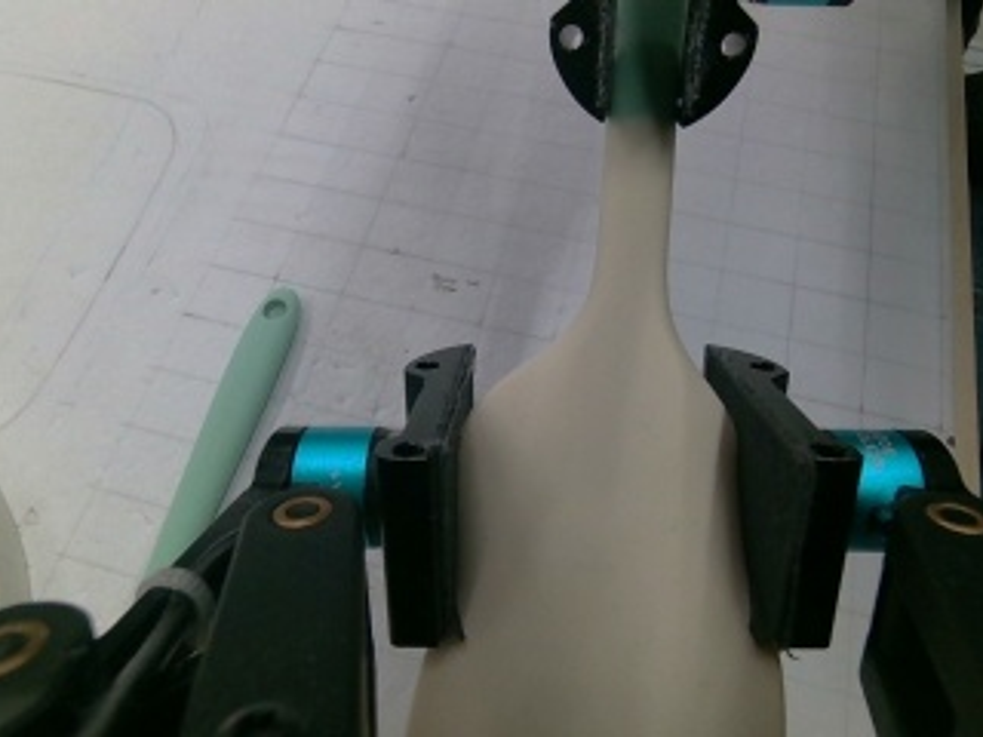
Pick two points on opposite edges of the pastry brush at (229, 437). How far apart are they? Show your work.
True size ≈ 1.4 cm
Opposite edges: (203, 426), (248, 446)
Size in pixels = sqrt((248 - 203)^2 + (446 - 426)^2) = 49 px
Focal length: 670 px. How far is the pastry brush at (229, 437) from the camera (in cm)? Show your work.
Distance = focal length * true size / size in pixels = 670 * 1.4 / 49 = 19.1 cm
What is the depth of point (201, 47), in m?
0.263
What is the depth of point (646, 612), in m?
0.073
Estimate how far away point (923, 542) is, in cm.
6.5
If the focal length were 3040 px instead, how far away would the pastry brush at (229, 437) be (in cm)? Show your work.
Distance = focal length * true size / size in pixels = 3040 * 1.4 / 49 = 86.9 cm
